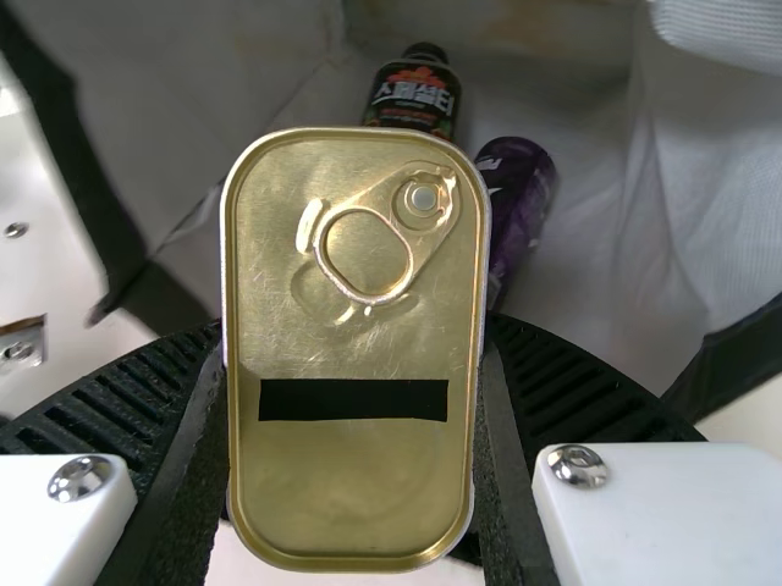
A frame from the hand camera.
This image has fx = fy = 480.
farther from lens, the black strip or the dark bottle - the dark bottle
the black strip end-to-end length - 3.9 centimeters
